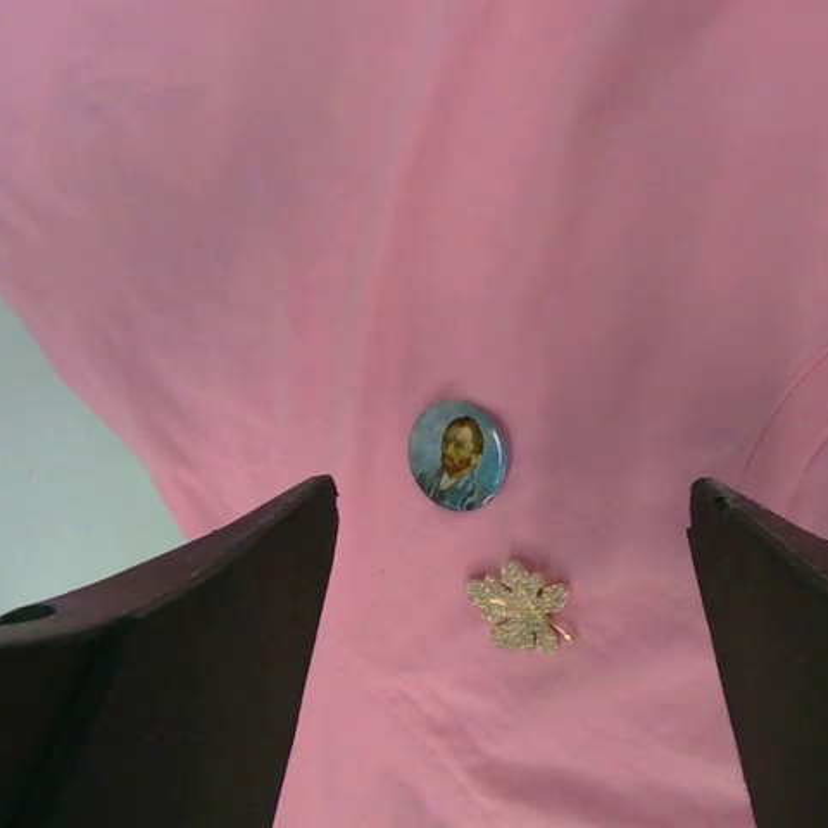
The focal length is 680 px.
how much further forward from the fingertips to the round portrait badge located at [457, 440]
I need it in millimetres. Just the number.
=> 74
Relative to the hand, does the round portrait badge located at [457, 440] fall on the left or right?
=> left
